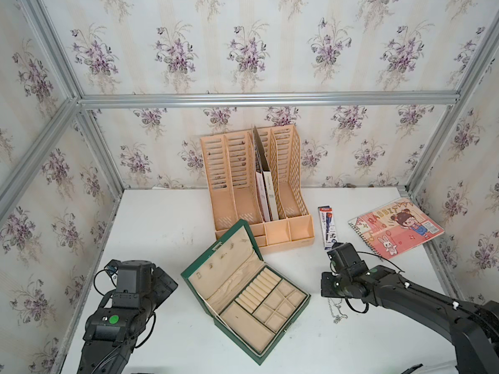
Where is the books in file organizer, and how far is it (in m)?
(266, 188), 0.902 m
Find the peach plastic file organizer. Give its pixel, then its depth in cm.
(230, 163), 113.1 cm
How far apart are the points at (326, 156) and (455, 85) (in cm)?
45.2
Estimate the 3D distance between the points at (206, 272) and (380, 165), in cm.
81.1
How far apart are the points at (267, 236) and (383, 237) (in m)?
0.411
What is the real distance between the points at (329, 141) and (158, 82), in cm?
61.1
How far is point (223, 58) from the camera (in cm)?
90.5
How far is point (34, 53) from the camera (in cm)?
79.2
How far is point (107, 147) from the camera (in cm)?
111.9
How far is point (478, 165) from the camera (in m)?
0.941
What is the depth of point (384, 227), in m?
1.108
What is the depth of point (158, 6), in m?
0.797
